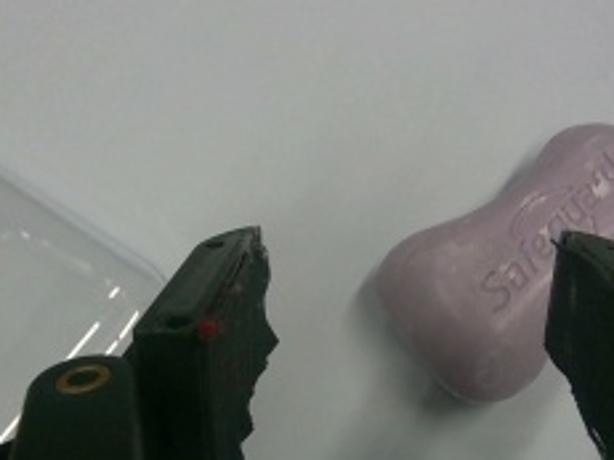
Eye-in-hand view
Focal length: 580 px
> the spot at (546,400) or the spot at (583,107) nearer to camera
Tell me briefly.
The spot at (546,400), it seems.
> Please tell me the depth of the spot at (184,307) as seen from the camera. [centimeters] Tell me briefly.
It's roughly 7.8 cm from the lens.
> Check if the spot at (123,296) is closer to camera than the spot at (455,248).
no
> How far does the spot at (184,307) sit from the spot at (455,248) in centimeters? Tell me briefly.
8.8 cm or so.
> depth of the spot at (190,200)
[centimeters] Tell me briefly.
The spot at (190,200) sits about 20.3 cm away.
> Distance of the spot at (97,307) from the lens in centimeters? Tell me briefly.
Close to 18.9 cm.
